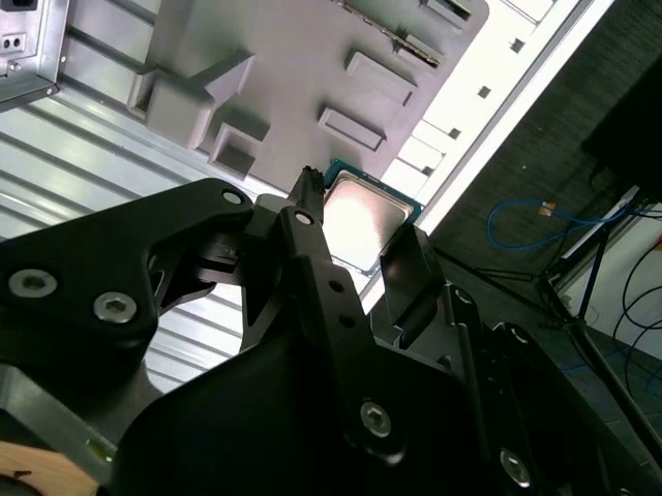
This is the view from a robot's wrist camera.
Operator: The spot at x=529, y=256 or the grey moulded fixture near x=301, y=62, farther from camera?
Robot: spot at x=529, y=256
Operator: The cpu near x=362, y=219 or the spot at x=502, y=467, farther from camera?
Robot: cpu near x=362, y=219
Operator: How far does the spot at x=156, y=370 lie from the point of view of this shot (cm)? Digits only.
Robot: 52.9
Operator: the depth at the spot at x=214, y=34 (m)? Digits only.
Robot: 0.312
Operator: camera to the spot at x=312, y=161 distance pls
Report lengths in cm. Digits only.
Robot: 36.5
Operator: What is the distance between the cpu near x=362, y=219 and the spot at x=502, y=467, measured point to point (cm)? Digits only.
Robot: 10.5
